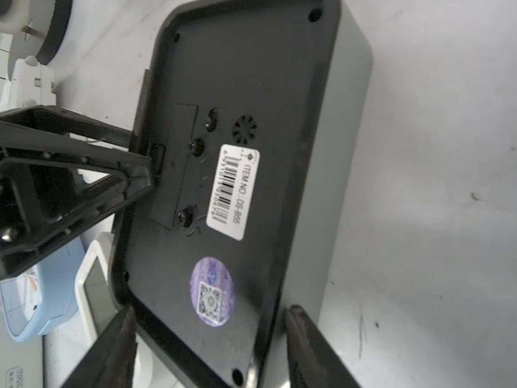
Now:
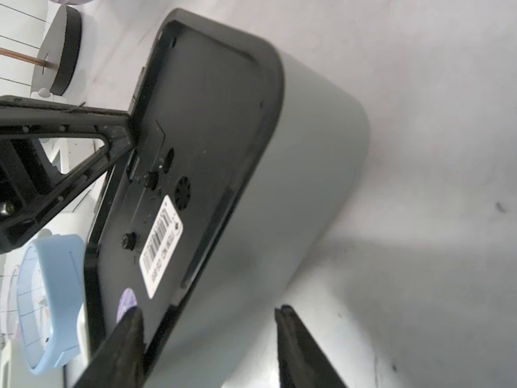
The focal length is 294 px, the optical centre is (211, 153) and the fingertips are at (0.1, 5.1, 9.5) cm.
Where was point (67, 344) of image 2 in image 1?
[55, 312]
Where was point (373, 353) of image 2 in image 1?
[359, 314]
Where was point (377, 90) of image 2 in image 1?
[380, 92]
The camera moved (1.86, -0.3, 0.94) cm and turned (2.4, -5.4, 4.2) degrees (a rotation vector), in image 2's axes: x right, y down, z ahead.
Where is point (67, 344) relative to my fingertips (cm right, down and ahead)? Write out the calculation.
Match in image 1: (55, 312)
Lens distortion: small
With the camera's turn undone = (55, 312) rotated by (-2.4, 5.4, -4.2) degrees = (98, 331)
Shift in x = 98 - 67 = 31 px
Pixels from centre = 98 - 211 = -113 px
Depth = (focal length · move right - pixels from centre · move ahead) / shift = (294 · 1.86 - (-113) · 0.94) / 31 = (546.84 - (-106.22)) / 31 = 653.06 / 31 = 21.1 cm
Right of the camera ≈ -10.3 cm
Down from the camera ≈ 12.8 cm
From the fingertips = (right, down, depth) - fingertips = (-10.3, 12.8, 21.1) - (0.1, 5.1, 9.5) = (-10.4, 7.7, 11.6) cm
Between the fingers? no
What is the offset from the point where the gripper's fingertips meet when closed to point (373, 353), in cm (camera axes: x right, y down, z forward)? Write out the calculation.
Match in image 1: (359, 314)
Lens distortion: small
With the camera's turn undone = (359, 314) rotated by (-2.4, 5.4, -4.2) degrees = (413, 327)
Shift in x = 413 - 373 = 40 px
Pixels from centre = 413 - 211 = 202 px
Depth = (focal length · move right - pixels from centre · move ahead) / shift = (294 · 1.86 - 202 · 0.94) / 40 = (546.84 - 189.88) / 40 = 356.96 / 40 = 8.9 cm
Right of the camera ≈ 4.9 cm
Down from the camera ≈ 5.7 cm
From the fingertips = (right, down, depth) - fingertips = (4.9, 5.7, 8.9) - (0.1, 5.1, 9.5) = (4.8, 0.6, -0.6) cm
Between the fingers? maybe
